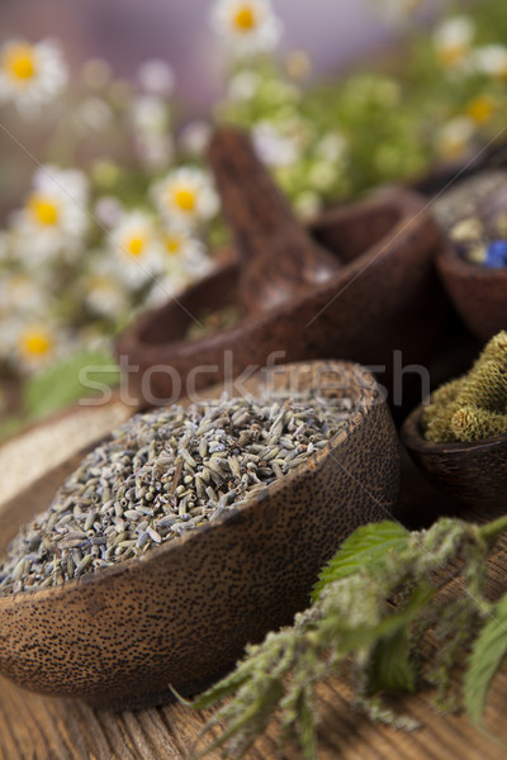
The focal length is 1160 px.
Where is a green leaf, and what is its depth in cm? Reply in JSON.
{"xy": [363, 551], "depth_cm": 29.8}
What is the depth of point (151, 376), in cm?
39.3
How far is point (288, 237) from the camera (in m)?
0.421
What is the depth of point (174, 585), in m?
0.296
